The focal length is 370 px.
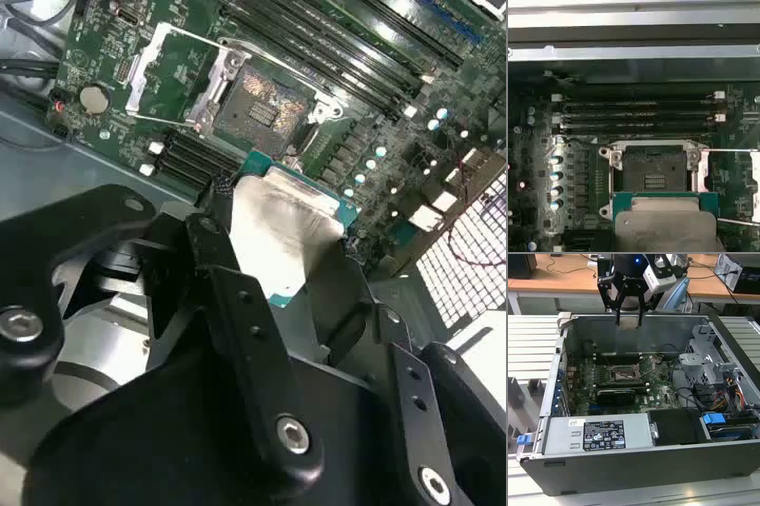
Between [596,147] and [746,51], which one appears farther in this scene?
[596,147]

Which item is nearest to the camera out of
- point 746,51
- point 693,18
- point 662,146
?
point 746,51

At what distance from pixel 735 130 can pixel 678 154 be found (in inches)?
2.26

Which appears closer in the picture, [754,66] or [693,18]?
[754,66]

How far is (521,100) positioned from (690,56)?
206 mm

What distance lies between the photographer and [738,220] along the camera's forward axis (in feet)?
1.111

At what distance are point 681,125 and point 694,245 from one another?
0.627 feet

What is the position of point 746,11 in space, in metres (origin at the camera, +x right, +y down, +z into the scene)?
(0.114, -0.116, 0.364)

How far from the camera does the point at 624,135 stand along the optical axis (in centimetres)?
34.5

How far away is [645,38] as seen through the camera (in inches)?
7.79

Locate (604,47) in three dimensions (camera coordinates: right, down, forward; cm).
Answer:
(-1.6, -4.3, 19.9)

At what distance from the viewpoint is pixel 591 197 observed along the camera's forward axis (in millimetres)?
345

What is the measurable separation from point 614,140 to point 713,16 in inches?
6.30

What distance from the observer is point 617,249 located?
0.523ft

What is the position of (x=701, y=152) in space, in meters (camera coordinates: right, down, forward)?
(0.062, 0.024, 0.334)

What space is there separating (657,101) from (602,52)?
0.494ft

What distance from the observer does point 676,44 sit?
19.8 centimetres

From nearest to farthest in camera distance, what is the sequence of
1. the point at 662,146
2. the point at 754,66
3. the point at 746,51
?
the point at 746,51, the point at 754,66, the point at 662,146

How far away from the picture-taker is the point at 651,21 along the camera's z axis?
14.52 inches

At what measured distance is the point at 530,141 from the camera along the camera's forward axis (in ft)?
1.147

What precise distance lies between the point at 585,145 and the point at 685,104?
101 millimetres

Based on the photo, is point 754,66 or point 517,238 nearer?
point 754,66

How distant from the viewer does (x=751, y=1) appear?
1.198 ft
